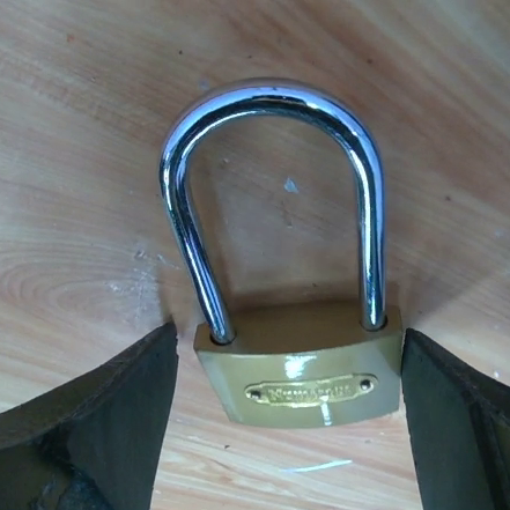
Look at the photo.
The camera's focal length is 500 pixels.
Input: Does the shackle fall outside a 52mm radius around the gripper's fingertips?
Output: yes
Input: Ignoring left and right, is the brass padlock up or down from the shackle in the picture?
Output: down
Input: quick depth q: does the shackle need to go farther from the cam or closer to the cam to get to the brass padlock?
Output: farther
